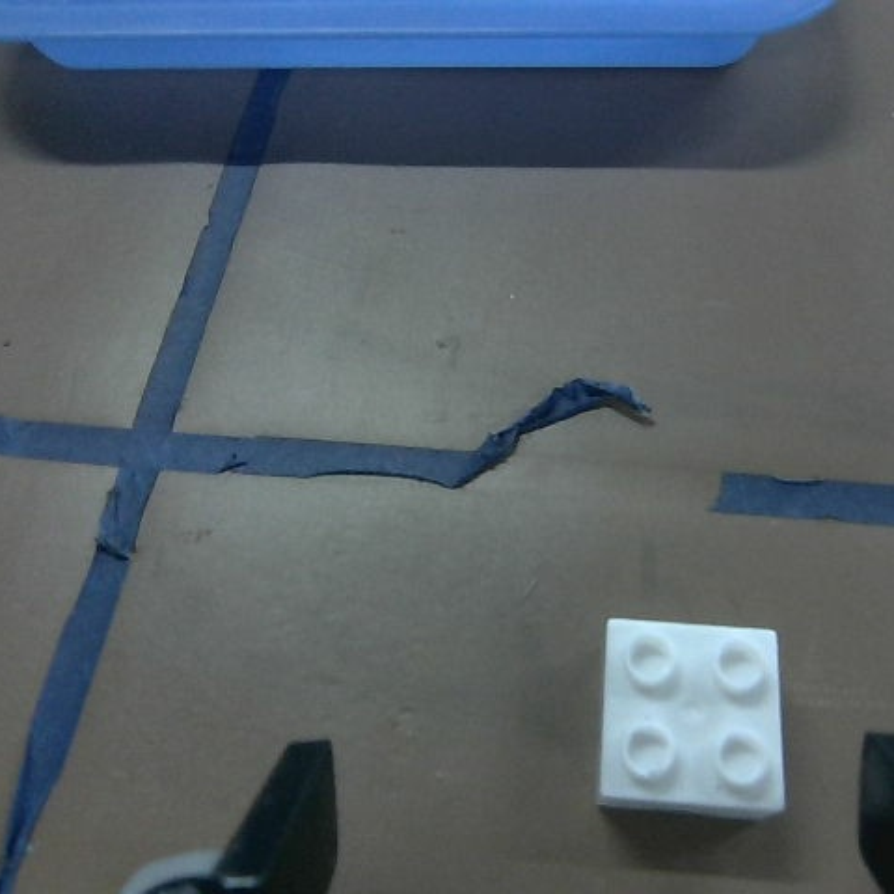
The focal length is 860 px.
how far left right up down to get on the white block @ (693, 706)
=> 1.8 centimeters right, 1.2 centimeters up
